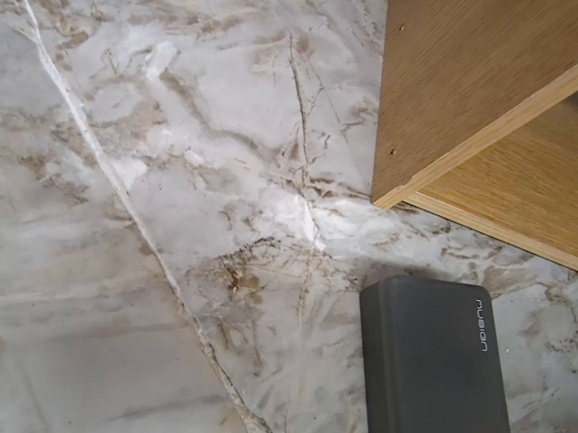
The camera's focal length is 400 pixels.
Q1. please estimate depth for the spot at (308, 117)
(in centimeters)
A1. Approx. 27.6 cm.

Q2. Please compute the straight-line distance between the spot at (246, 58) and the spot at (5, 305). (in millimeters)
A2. Approx. 199 mm.

